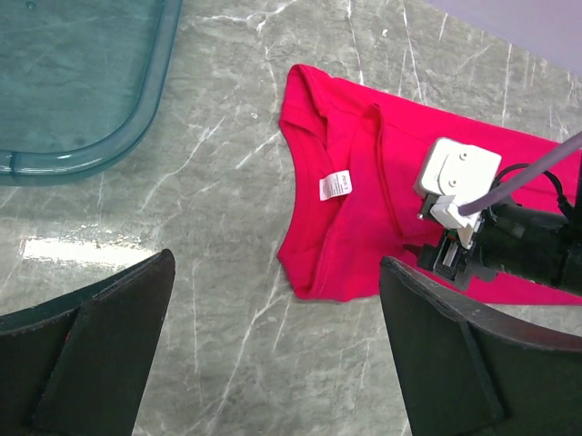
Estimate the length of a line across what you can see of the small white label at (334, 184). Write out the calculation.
Physical span ≈ 3.7 cm
Endpoints: (319, 189), (350, 180)
Span in pixels = √((350 - 319)² + (189 - 180)²) = 32 px
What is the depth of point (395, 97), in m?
0.471
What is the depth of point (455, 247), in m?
0.281
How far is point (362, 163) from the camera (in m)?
0.423
